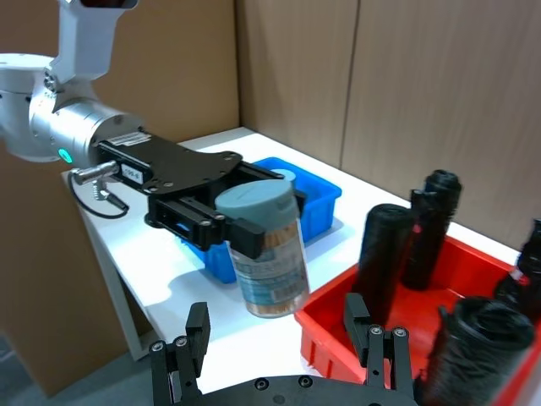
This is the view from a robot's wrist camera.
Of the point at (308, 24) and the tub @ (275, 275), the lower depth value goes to the tub @ (275, 275).
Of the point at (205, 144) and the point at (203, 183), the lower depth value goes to the point at (203, 183).
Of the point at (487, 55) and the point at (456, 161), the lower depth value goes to the point at (487, 55).
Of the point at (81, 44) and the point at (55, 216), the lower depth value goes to the point at (81, 44).
